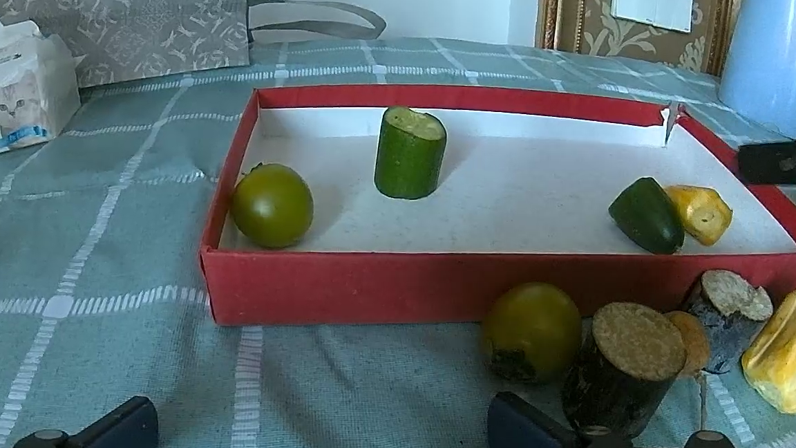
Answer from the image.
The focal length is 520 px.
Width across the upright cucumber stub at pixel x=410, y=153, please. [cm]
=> I'd put it at 3.4 cm.
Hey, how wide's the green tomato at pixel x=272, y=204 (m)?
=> Around 0.036 m across.
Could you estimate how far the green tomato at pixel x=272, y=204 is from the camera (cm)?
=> The green tomato at pixel x=272, y=204 sits about 21.5 cm away.
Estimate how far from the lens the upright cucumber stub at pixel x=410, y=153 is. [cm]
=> The upright cucumber stub at pixel x=410, y=153 sits about 24.6 cm away.
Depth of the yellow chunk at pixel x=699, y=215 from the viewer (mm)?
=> Roughly 217 mm from the viewpoint.
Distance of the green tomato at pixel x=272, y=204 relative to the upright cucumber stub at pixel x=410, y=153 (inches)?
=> 3.0 in
